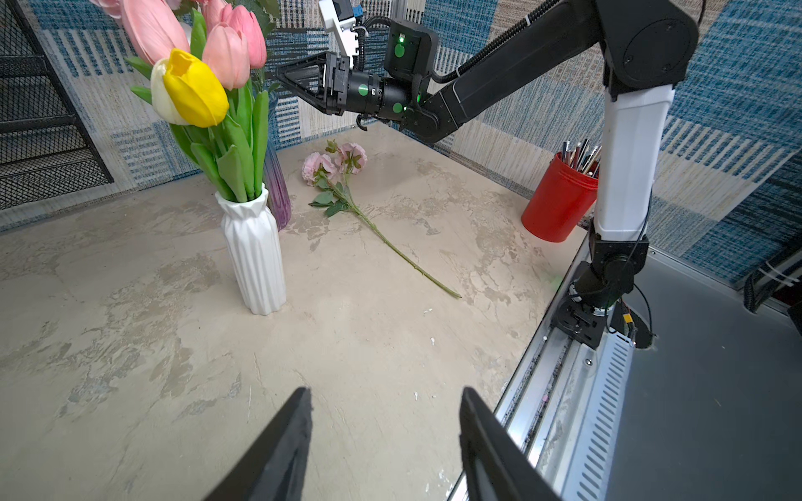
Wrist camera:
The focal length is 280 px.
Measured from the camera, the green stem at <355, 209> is 23.5 in away.
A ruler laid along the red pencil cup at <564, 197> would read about 5.9 in.
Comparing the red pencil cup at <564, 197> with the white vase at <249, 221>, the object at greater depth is the red pencil cup.
